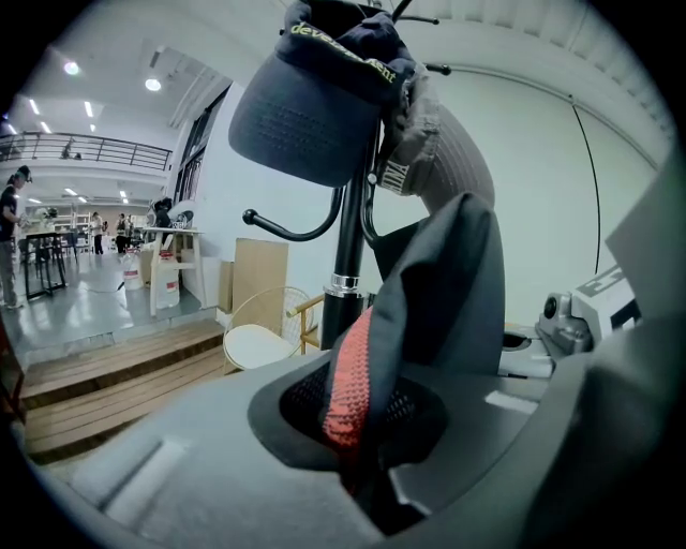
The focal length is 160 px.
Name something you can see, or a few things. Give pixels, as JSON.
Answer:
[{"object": "orange-red knitted strip", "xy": [345, 381]}, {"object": "dark fabric garment", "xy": [456, 280]}]

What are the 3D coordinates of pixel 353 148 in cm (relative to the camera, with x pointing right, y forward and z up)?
(0.9, 11.1, 9.9)

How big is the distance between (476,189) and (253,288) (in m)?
1.36

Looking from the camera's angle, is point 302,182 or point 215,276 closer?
point 302,182

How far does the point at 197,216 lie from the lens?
1571mm

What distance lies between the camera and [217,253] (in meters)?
1.41

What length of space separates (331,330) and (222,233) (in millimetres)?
1725

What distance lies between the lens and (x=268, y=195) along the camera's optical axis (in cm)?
109.5

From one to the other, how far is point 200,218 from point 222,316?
1.27m

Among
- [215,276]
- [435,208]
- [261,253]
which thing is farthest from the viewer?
[215,276]

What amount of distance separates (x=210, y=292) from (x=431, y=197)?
1.85 meters

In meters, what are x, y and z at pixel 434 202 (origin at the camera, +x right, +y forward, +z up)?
(0.102, 0.156, 0.077)

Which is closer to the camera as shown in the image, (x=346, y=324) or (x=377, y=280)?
(x=346, y=324)

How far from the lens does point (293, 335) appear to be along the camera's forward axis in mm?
1049

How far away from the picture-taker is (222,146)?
1.40m

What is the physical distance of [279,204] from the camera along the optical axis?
1.05 m

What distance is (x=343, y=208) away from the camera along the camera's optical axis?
174 millimetres

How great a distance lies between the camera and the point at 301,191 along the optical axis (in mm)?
964
